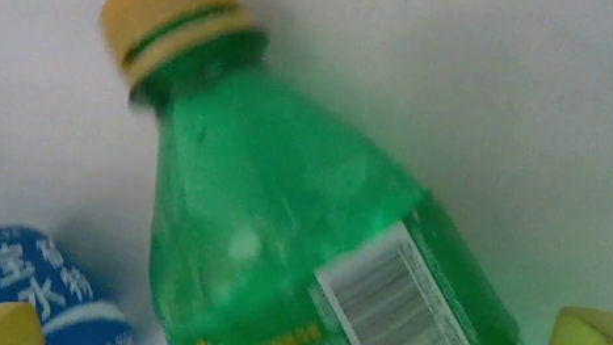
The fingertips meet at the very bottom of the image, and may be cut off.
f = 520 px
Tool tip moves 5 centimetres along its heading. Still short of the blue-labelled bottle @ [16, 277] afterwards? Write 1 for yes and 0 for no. 0
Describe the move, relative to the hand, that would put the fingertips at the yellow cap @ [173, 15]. Left by 2.4 centimetres / up by 5.0 centimetres / forward by 3.2 centimetres
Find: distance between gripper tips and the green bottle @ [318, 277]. 2.4 centimetres
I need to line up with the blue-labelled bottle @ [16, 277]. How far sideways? Left by 6.6 centimetres
